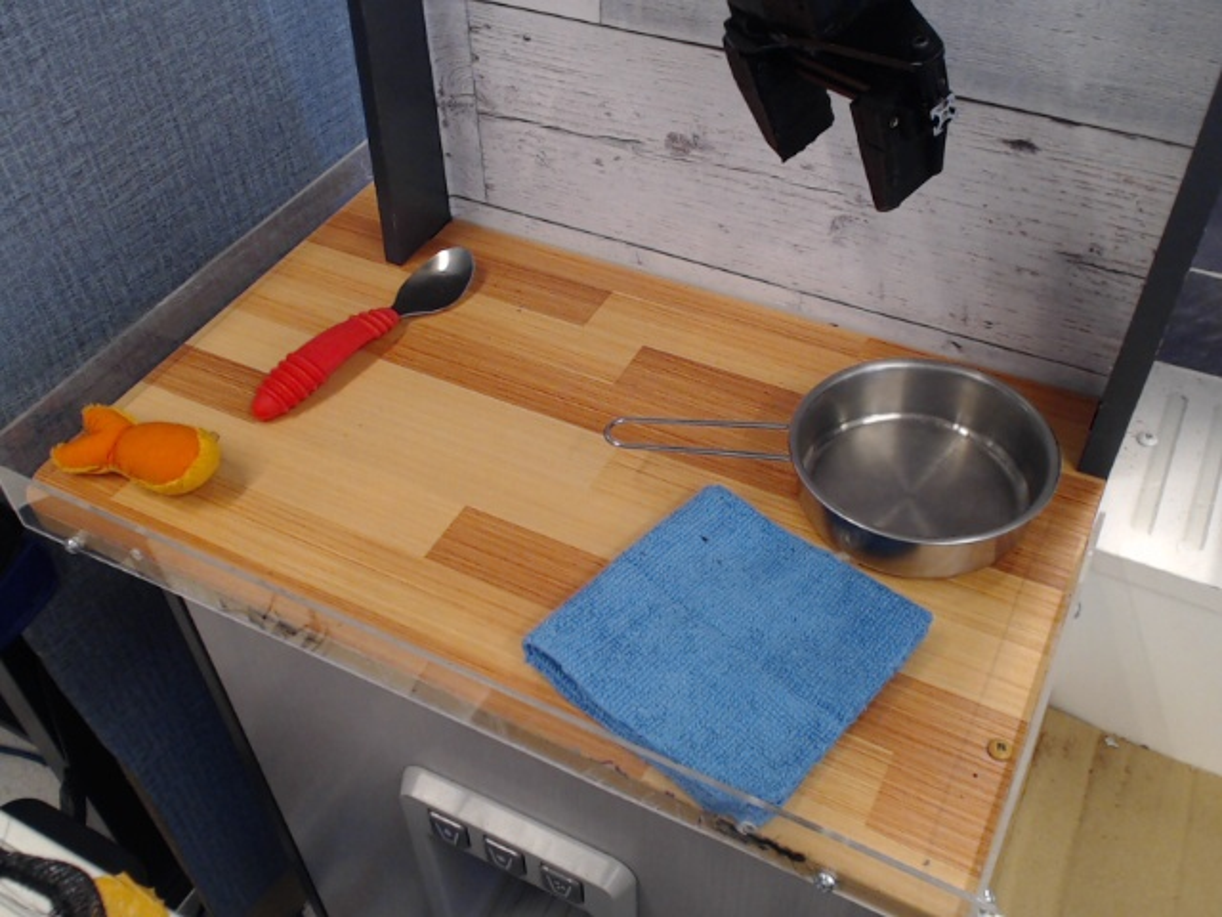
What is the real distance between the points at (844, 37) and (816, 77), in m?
0.033
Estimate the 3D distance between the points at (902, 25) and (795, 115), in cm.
7.9
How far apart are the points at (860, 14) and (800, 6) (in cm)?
2.1
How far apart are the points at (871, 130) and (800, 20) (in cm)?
4.1
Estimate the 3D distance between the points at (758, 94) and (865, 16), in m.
0.059
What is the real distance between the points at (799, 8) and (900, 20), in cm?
3.1
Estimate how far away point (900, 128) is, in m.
0.371
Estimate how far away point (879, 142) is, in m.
0.376
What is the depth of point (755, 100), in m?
0.425
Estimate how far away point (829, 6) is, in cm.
36.2
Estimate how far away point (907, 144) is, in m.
0.391
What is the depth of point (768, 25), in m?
0.386
